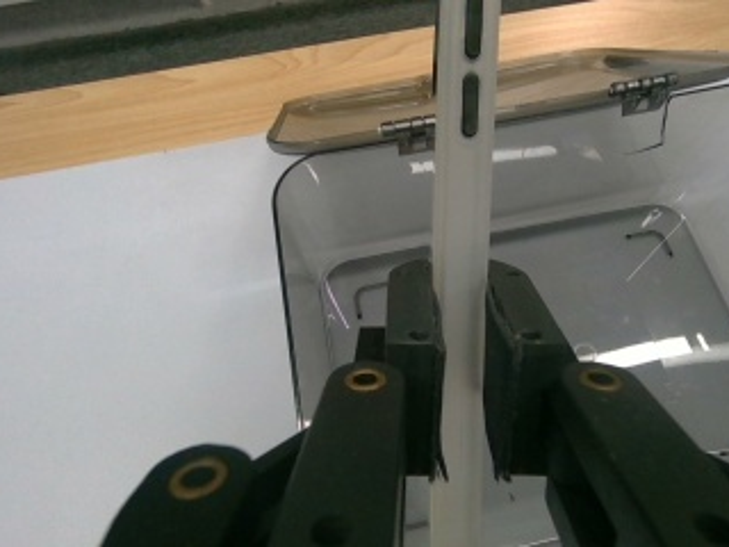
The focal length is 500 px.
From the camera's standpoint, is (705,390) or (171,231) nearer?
(705,390)

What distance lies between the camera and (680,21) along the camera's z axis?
0.376 metres

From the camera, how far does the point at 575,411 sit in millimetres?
65

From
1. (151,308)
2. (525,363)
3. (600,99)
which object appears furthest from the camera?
(151,308)

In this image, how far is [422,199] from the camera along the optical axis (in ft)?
0.842

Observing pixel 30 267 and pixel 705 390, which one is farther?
pixel 30 267

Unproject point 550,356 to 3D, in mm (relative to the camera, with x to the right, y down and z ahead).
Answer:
(29, 13, 74)

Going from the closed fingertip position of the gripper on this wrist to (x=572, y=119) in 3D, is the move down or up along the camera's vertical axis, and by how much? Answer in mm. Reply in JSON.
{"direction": "up", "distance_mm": 77}

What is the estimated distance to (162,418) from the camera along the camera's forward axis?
26.6 centimetres

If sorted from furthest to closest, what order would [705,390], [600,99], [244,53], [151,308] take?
[244,53] → [151,308] → [705,390] → [600,99]

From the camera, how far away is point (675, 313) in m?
0.262

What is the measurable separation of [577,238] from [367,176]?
139 millimetres

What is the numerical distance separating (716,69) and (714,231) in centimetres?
9.7

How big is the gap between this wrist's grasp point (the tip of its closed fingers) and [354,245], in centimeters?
18.7

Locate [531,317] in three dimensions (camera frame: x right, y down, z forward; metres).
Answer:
(0.028, 0.007, 0.081)

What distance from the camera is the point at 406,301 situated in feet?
0.294

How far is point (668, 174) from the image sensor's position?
0.877 ft

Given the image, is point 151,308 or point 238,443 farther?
point 151,308

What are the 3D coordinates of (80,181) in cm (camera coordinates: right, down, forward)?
(-18.2, -5.9, 33.2)

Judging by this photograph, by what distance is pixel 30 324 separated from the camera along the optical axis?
294mm

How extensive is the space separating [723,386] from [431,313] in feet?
0.797

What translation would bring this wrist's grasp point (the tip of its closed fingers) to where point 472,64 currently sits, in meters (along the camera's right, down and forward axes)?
(0.000, -0.044, -0.028)

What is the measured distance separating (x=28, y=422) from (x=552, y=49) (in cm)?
42.6

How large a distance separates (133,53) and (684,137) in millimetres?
1341

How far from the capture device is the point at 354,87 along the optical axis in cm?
37.8

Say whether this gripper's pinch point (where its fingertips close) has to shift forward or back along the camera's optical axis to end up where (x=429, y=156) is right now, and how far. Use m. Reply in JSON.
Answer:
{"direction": "forward", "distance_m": 0.109}

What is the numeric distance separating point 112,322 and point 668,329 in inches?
12.23
